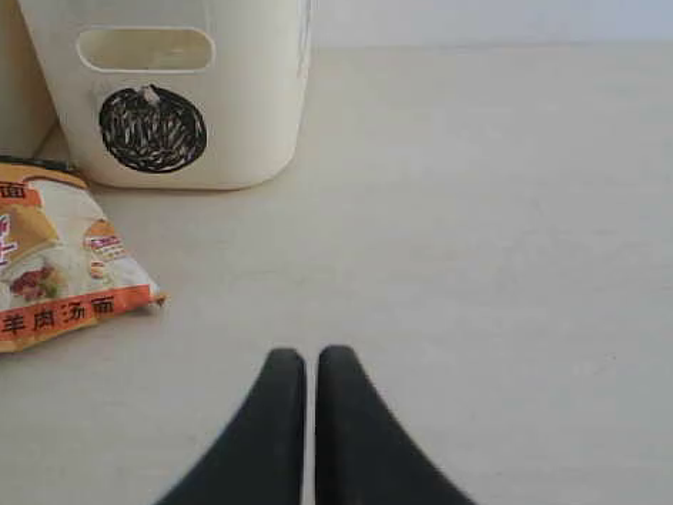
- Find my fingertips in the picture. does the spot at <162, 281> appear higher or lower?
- higher
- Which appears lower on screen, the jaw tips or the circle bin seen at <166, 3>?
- the jaw tips
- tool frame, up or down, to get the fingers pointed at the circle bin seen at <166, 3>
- up
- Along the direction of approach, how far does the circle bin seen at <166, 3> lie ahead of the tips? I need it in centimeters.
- 30.5 centimeters
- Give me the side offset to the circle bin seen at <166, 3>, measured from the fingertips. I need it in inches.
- left 3.1 inches
